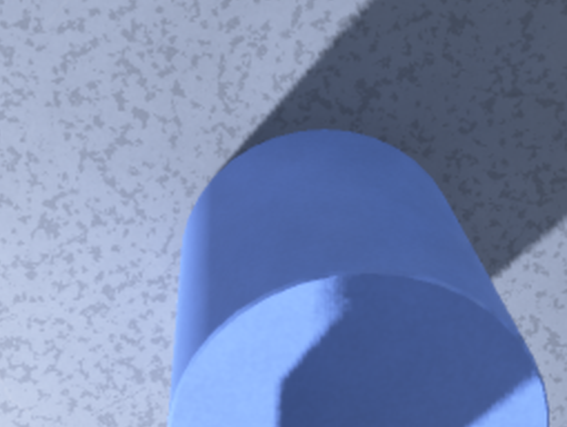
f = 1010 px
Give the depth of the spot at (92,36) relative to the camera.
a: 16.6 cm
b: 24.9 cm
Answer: a
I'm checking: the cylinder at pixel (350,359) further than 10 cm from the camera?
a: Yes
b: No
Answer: a
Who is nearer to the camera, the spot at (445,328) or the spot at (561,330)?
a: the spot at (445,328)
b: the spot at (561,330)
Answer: a
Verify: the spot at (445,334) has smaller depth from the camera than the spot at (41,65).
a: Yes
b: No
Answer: a
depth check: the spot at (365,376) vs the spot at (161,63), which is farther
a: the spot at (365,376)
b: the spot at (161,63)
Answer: b
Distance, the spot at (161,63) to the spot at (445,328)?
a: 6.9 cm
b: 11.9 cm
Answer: a
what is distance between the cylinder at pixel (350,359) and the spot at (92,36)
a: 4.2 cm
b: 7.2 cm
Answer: b
